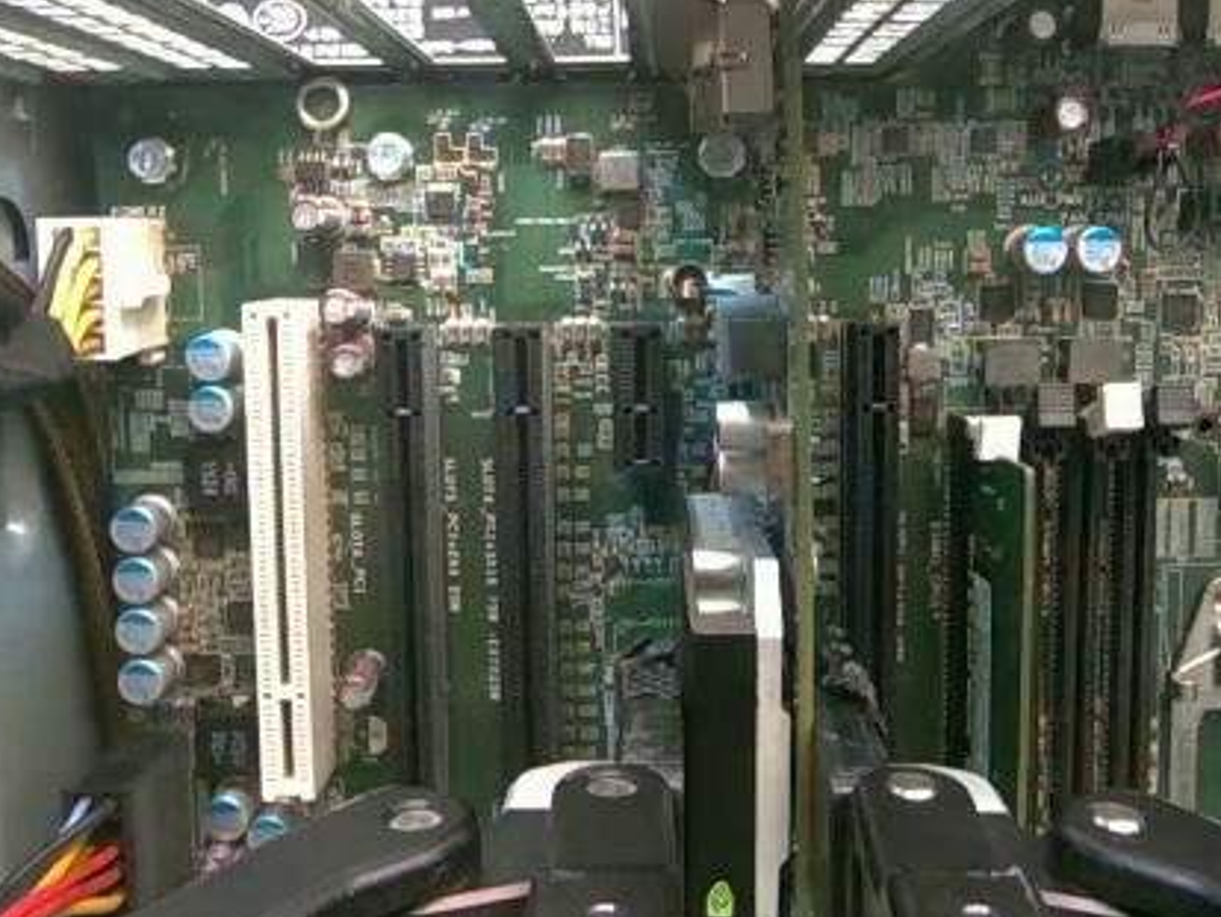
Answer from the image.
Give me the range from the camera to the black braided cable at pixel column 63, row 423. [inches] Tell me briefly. Estimated at 7.8 in.
